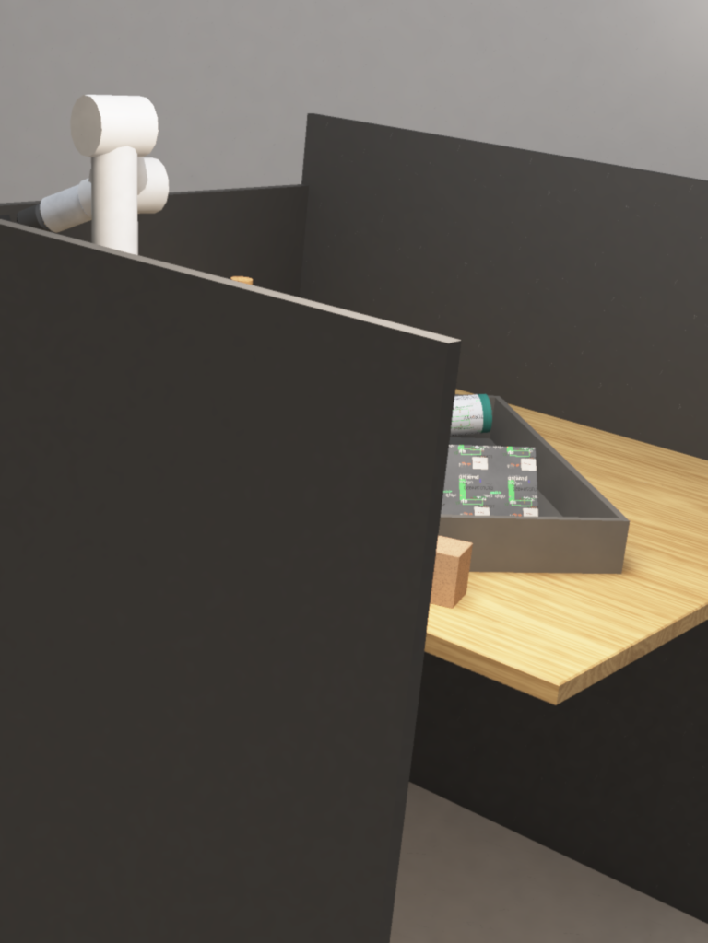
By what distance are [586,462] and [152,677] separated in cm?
108.2

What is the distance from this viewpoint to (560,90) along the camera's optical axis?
17.356ft

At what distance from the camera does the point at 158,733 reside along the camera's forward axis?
5.484 ft

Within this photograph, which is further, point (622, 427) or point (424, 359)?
point (622, 427)

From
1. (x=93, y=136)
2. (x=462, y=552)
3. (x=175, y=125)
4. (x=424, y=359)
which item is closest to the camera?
(x=424, y=359)

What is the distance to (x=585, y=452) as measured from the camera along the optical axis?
2585 millimetres

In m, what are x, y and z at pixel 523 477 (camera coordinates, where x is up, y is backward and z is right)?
(-0.008, -2.120, 0.233)

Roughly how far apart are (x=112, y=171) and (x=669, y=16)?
138.19 inches

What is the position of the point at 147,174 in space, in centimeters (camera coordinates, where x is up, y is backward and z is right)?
(44.1, -228.6, -30.6)

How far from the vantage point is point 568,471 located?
7.292 ft

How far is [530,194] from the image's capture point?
2729 millimetres

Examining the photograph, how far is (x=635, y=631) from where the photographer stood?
1872mm

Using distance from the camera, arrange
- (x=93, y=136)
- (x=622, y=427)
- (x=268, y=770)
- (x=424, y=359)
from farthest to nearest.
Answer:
(x=622, y=427) → (x=93, y=136) → (x=268, y=770) → (x=424, y=359)

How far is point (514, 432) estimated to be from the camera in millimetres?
2463

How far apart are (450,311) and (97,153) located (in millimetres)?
967

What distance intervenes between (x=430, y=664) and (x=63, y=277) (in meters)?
1.623

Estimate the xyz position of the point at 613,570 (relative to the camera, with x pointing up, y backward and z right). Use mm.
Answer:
(-131, -2042, 344)

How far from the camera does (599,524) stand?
201.6 cm

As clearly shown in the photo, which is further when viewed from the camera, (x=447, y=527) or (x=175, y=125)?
(x=175, y=125)

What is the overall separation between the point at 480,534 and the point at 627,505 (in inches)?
17.02

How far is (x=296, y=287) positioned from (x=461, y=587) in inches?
52.01

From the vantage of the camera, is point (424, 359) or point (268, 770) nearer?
point (424, 359)

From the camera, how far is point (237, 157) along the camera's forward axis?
5.659m
